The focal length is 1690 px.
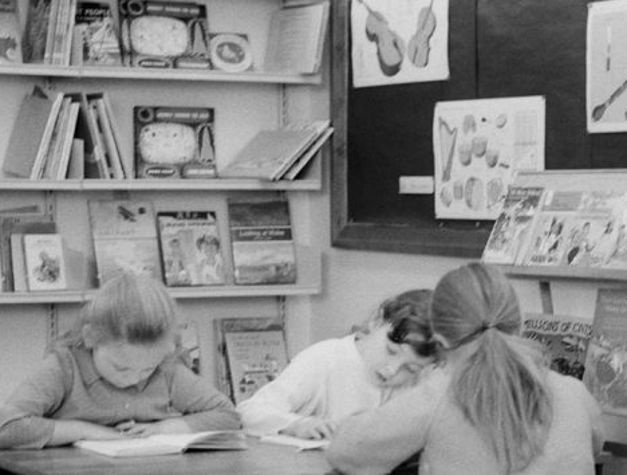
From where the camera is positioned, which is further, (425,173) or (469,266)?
(425,173)

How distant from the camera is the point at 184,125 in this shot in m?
5.99

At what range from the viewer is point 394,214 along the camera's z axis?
5.83 metres

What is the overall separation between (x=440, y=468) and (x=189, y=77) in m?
2.70

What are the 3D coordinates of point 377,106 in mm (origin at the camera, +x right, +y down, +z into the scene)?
(219, -451, 5887)

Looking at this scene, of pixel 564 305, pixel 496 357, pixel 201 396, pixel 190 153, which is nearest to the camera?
pixel 496 357

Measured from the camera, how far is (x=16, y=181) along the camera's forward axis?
17.9 ft

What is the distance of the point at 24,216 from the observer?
18.7 feet

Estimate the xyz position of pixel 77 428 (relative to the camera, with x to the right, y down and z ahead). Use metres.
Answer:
(-0.56, 0.45, 3.96)

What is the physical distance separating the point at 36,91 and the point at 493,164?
1576 mm

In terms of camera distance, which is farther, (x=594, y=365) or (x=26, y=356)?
(x=26, y=356)

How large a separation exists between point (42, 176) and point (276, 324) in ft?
3.70

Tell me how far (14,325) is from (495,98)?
71.7 inches

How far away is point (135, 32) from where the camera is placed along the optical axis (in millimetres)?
5844

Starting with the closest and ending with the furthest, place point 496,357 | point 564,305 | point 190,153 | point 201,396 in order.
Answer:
1. point 496,357
2. point 201,396
3. point 564,305
4. point 190,153

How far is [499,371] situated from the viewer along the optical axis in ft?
11.2

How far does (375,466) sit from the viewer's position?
353 cm

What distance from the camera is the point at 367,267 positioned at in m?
5.98

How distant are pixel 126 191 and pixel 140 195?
68 mm

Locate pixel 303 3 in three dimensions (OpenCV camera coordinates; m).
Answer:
(-0.04, -0.84, 6.13)

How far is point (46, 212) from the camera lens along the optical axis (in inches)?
227

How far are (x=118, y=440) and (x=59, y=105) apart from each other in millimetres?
1914
